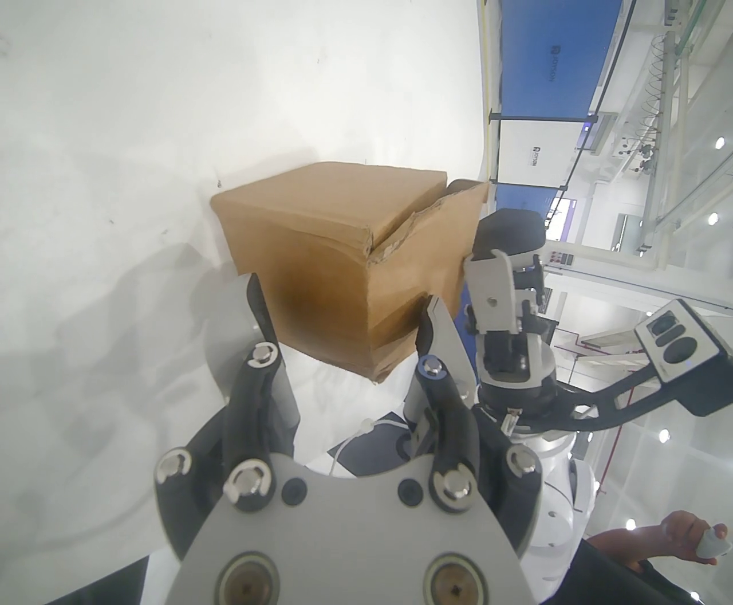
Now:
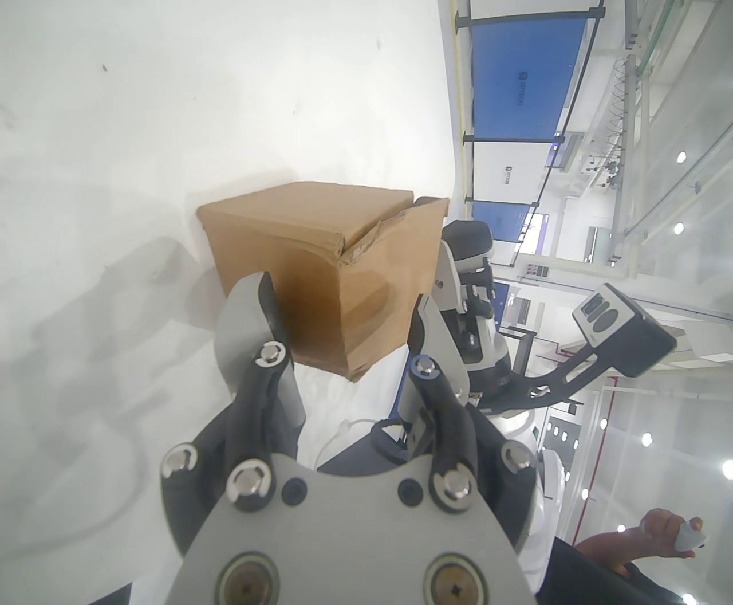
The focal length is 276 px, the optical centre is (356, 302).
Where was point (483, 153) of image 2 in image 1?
[510, 132]
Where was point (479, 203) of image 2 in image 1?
[504, 185]
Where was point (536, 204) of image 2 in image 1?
[564, 188]
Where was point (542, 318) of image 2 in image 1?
[563, 308]
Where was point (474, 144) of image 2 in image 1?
[501, 122]
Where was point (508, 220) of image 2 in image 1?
[533, 204]
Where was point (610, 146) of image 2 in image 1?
[645, 128]
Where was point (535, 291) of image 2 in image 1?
[558, 279]
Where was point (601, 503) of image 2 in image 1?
[612, 496]
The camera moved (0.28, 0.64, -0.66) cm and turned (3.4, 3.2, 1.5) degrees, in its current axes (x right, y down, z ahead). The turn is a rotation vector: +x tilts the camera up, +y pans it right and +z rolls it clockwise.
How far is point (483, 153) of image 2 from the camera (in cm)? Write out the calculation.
Match in image 1: (510, 132)
Lens distortion: small
Corrected for the turn = (510, 132) rotated by (-3.4, -3.2, -1.5) degrees = (482, 155)
Disparity in y = 155 − 153 = 2 px, too small to triangulate
Depth ≈ 389.2 cm
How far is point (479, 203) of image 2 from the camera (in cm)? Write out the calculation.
Match in image 1: (504, 185)
Lens distortion: small
Corrected for the turn = (504, 185) rotated by (-3.4, -3.2, -1.5) degrees = (479, 203)
Disparity in x = 479 − 479 = 0 px, too small to triangulate
Depth ≈ 484.3 cm
